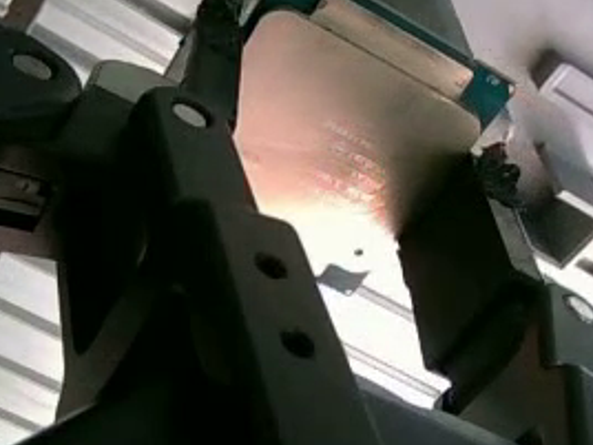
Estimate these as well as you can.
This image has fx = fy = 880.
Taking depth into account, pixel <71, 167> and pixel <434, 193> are 7.1 centimetres apart.
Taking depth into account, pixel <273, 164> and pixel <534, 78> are 28.4 centimetres apart.
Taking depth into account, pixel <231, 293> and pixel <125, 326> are 2.0 centimetres apart.
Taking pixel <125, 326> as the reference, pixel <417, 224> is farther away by 6.1 centimetres.
